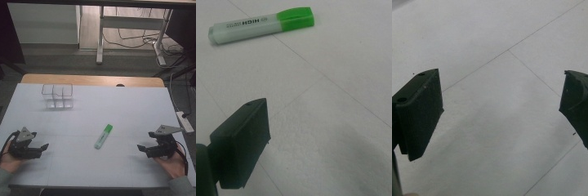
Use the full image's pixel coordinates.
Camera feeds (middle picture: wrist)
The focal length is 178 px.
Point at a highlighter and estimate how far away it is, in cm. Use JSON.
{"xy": [262, 25], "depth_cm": 20.1}
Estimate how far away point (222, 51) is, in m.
0.20
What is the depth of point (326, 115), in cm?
15.3
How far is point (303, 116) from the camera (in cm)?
15.4
